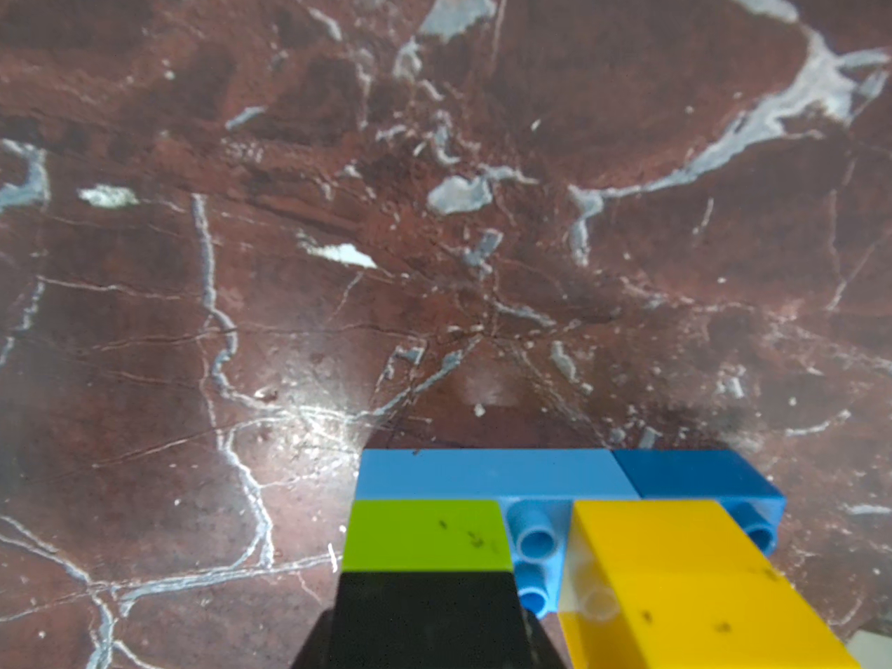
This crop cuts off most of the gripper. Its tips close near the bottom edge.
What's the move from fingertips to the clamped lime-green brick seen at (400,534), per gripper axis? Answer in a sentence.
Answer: The TCP reaches the clamped lime-green brick seen at (400,534) after a tool-frame translation of 0.2in left, 0.7in up and 0.3in forward.
